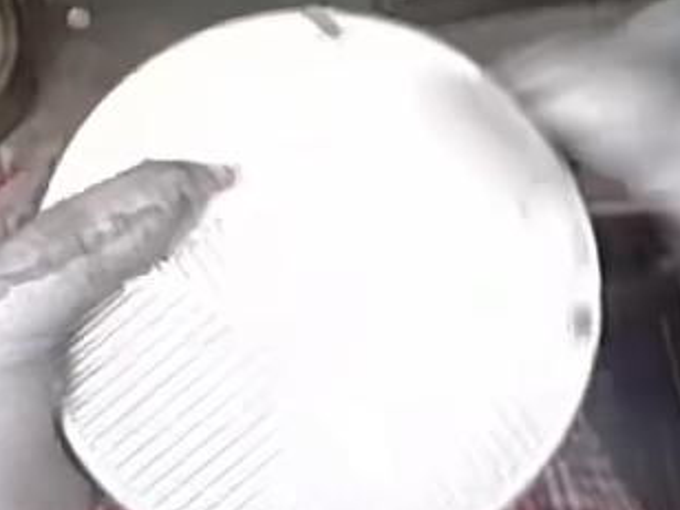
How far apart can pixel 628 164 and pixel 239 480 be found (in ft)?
0.404

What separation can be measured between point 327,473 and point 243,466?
2.1 centimetres

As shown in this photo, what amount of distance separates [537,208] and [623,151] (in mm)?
37

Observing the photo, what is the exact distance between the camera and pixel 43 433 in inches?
12.81

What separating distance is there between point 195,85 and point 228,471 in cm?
9.9

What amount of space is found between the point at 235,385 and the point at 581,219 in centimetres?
9.5

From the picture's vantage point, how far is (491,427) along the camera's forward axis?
0.331 meters

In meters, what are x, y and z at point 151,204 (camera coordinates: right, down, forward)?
(-0.045, -0.012, 0.306)

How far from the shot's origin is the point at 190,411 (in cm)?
33.1

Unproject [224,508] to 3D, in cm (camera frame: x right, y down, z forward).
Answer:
(-3.0, 6.5, 33.1)

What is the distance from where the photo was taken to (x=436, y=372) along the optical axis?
331 mm

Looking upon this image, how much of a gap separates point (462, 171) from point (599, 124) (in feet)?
0.140

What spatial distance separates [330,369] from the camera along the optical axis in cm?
33.2

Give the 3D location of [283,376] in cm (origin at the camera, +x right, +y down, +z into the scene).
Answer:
(-1.4, 3.1, 33.2)

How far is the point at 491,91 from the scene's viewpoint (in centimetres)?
32.4

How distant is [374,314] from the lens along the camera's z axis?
0.331 m

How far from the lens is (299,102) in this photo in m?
0.324

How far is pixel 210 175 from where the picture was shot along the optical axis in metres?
0.324
